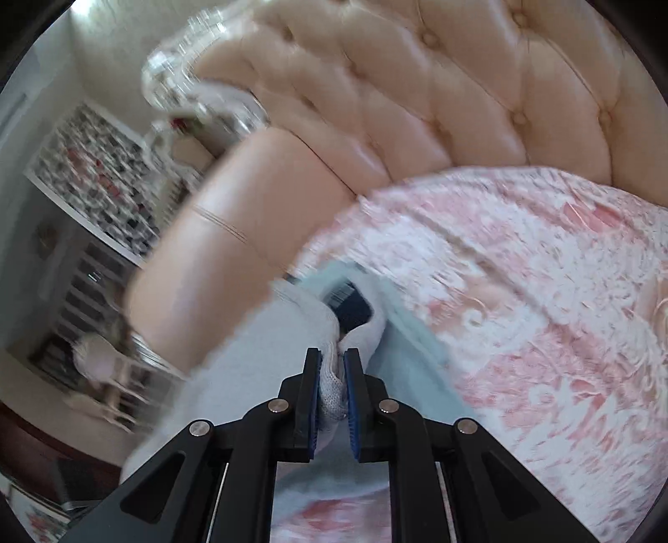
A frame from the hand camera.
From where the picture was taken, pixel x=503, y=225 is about 188 millimetres away.
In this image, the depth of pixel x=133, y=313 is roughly 327 millimetres.
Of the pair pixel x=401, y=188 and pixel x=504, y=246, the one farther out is pixel x=401, y=188.
